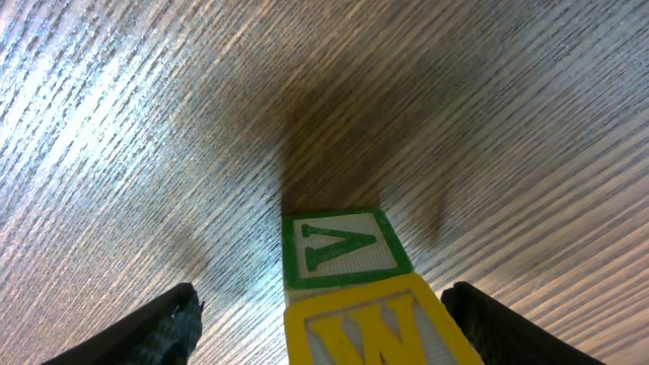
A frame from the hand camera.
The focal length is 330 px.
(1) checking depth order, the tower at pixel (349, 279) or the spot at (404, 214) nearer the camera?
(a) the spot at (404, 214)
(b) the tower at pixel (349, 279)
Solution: (b) the tower at pixel (349, 279)
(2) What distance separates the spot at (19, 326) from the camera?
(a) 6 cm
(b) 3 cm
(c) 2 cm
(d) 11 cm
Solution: (d) 11 cm
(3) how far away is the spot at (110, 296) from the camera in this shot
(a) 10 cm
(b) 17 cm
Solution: (a) 10 cm
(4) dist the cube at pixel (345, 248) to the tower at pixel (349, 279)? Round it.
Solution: 1 cm
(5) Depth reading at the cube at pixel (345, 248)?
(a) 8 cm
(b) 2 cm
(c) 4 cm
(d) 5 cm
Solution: (a) 8 cm
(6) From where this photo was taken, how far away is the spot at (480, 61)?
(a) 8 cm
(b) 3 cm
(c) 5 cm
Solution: (a) 8 cm
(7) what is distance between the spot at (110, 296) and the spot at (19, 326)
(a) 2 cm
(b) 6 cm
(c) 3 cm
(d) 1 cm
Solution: (c) 3 cm
